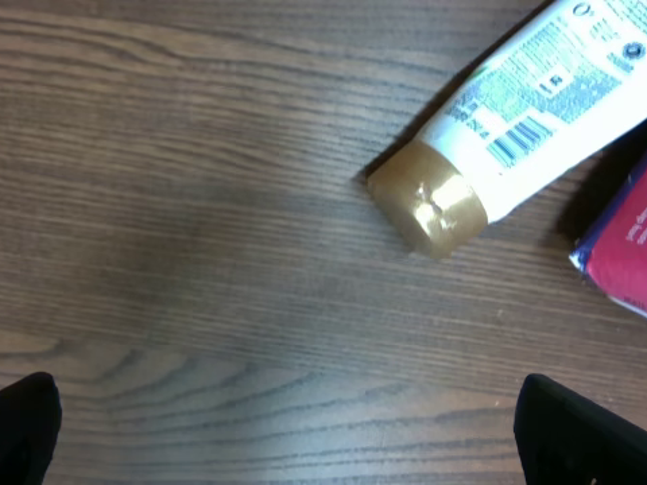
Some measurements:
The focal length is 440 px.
Operator: For the cap, give the up-or-down offset from the gripper's boresight in the wrist image.
Robot: up: 1.4 centimetres
Operator: The distance from the gripper fingertips to the white tube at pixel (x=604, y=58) is what?
Robot: ~18.3 centimetres
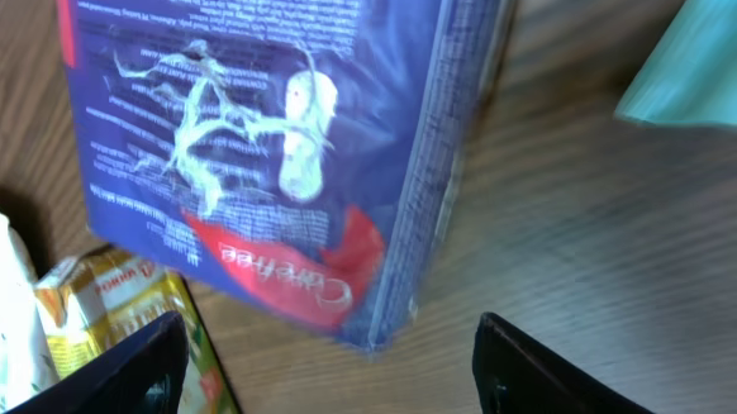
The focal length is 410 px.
Operator: For the pale green packet, give the up-or-down offset from the gripper's boresight in the wrist image.
Robot: up: 4.9 centimetres
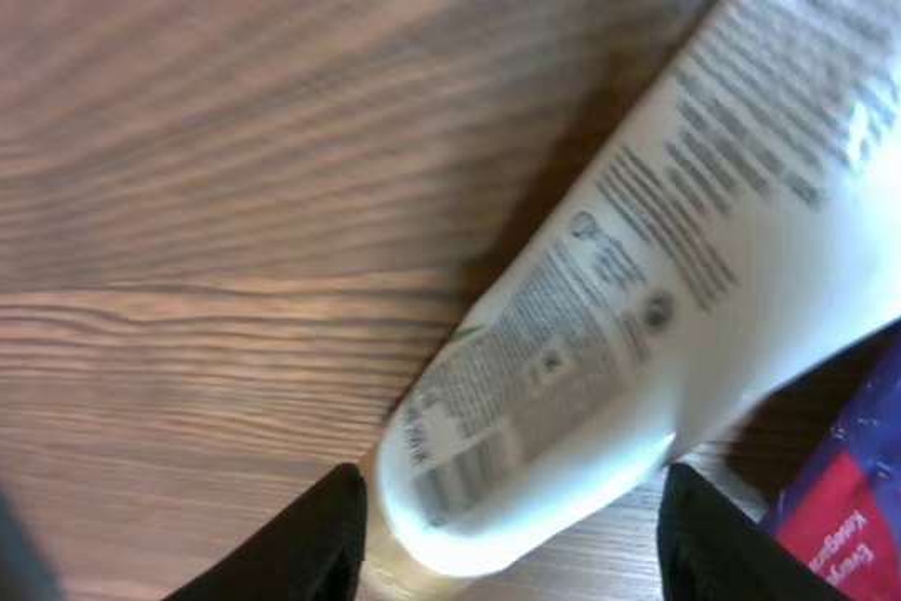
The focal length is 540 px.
Operator: For the white tube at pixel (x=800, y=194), give the up-or-down offset from the gripper's boresight in the wrist image.
Robot: up: 5.0 centimetres
